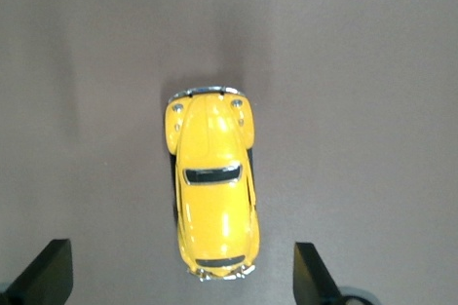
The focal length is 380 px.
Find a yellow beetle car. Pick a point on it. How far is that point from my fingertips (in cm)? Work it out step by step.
Where the fingertips would meet: pixel (186, 249), depth ≈ 16.4 cm
Yellow beetle car: pixel (209, 120), depth ≈ 19.3 cm
Ahead = object depth - fingertip depth = 19.3 - 16.4 = 2.9 cm
Right of the fingertips ≈ 1.0 cm
Down from the fingertips ≈ -5.6 cm
Distance = √(ahead² + right² + down²) = √(2.9² + 1.0² + (-5.6)²) = 6.4 cm
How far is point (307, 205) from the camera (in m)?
0.23
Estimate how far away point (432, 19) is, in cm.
20.9
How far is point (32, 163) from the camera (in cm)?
22.1
